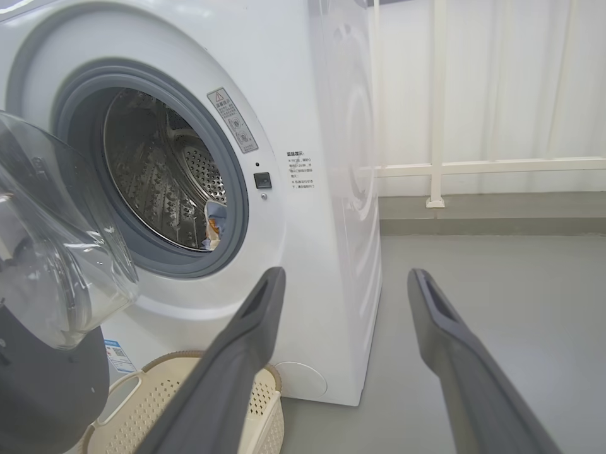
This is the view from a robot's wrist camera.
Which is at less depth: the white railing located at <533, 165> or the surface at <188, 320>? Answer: The surface at <188, 320>
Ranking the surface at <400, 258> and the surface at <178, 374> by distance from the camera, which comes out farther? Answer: The surface at <400, 258>
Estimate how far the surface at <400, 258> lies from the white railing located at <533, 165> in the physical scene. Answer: 26.3 inches
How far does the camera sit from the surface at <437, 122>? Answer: 46.3 inches
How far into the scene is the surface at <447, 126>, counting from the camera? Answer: 48.9 inches
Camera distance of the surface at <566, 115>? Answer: 42.4 inches
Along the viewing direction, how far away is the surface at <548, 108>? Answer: 42.9 inches
